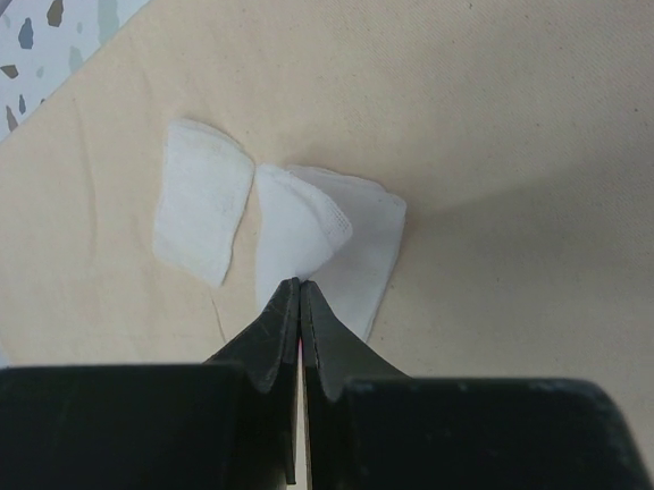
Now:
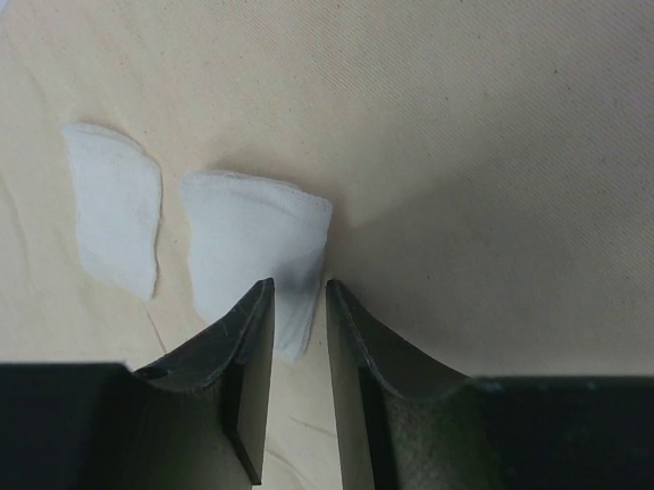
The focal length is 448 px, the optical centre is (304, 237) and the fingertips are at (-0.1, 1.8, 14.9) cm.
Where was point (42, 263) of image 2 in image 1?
[110, 246]
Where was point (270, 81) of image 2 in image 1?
[379, 97]
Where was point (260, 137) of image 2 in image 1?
[358, 145]
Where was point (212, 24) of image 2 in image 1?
[333, 45]
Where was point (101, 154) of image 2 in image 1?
[198, 149]
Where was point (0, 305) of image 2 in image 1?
[54, 286]
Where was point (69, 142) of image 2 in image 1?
[168, 136]
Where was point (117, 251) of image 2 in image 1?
[194, 239]
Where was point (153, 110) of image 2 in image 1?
[259, 114]
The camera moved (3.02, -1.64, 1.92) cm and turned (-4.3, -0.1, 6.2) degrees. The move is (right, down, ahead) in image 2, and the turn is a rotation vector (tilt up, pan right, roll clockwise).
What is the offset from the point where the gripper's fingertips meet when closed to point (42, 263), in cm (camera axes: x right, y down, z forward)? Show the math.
Same point in image 1: (110, 246)
Lens distortion: small
Without the rotation = (110, 246) rotated by (4.3, 0.1, -6.2) degrees = (111, 233)
Parallax in x = 111 - 42 = 69 px
Pixels from centre = 111 - 304 = -193 px
Depth = (focal length · move right - pixels from centre · move ahead) / parallax = (448 · 3.02 - (-193) · 1.92) / 69 = (1352.96 - (-370.56)) / 69 = 1723.52 / 69 = 25.0 cm
Right of the camera = (x - centre x) · depth / focal length = (42 - 304) · 25.0 / 448 = -14.6 cm
Down from the camera = (y - centre y) · depth / focal length = (263 - 237) · 25.0 / 448 = 1.5 cm
Offset = (right, down, depth) - fingertips = (-14.6, 1.5, 25.0) - (-0.1, 1.8, 14.9) = (-14.5, -0.3, 10.1) cm
Would closing now pinch that exact spot? no
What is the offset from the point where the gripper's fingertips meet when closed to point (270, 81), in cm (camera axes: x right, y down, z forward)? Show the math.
Same point in image 1: (379, 97)
Lens distortion: small
Without the rotation = (379, 97) rotated by (4.3, 0.1, -6.2) degrees = (364, 52)
Parallax in x = 364 - 270 = 94 px
Pixels from centre = 364 - 304 = 60 px
Depth = (focal length · move right - pixels from centre · move ahead) / parallax = (448 · 3.02 - 60 · 1.92) / 94 = (1352.96 - 115.2) / 94 = 1237.76 / 94 = 13.2 cm
Right of the camera = (x - centre x) · depth / focal length = (270 - 304) · 13.2 / 448 = -1.0 cm
Down from the camera = (y - centre y) · depth / focal length = (81 - 237) · 13.2 / 448 = -4.6 cm
Offset = (right, down, depth) - fingertips = (-1.0, -4.6, 13.2) - (-0.1, 1.8, 14.9) = (-0.9, -6.4, -1.7) cm
Would closing now pinch that exact spot? no
